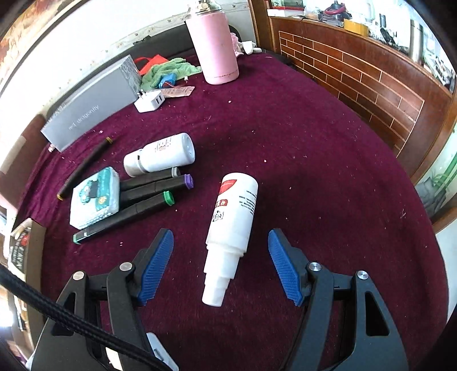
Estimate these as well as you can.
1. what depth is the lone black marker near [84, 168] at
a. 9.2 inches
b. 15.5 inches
a. 9.2 inches
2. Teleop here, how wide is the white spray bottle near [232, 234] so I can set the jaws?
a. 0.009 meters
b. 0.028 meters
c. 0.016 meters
b. 0.028 meters
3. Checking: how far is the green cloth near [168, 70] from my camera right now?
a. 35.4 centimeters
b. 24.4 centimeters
a. 35.4 centimeters
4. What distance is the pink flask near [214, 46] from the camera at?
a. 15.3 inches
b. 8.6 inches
b. 8.6 inches
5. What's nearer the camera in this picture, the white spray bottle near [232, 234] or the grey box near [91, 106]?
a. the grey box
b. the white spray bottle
b. the white spray bottle
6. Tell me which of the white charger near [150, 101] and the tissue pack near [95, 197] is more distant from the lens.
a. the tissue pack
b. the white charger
b. the white charger
